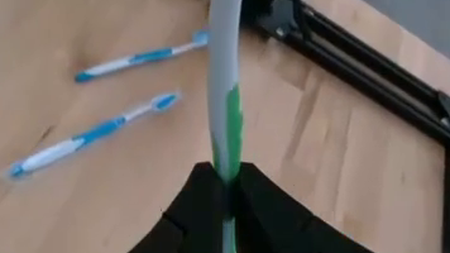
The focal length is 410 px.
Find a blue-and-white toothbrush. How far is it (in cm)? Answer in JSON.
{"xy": [164, 100], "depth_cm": 45.3}
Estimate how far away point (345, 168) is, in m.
0.512
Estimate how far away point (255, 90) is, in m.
0.514
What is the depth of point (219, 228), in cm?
7.0
